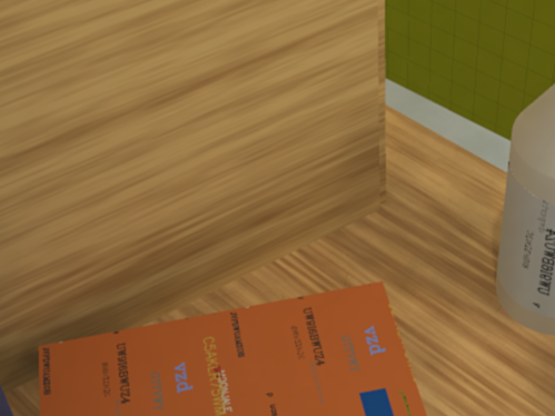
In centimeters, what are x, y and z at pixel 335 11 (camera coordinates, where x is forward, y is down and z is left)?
(53.3, -9.9, -2.9)

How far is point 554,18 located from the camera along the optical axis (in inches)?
36.22

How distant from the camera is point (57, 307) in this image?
21.92 inches

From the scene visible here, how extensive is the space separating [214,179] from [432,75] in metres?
0.56

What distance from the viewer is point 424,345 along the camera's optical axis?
576 mm

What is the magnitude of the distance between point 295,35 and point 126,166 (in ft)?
0.35

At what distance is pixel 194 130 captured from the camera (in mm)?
532

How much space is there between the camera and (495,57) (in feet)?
3.28

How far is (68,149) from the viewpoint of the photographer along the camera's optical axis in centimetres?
49.8

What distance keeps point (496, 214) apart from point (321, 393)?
18.6cm

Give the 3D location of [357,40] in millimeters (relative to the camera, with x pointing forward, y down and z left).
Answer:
(553, -88, -42)

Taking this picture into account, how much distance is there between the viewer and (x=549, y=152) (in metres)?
0.50

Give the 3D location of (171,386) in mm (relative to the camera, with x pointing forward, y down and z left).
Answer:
(531, 89, 53)

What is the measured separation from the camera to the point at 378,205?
25.52 inches

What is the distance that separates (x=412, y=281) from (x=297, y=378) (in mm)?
113

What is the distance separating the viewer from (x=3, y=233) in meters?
0.51
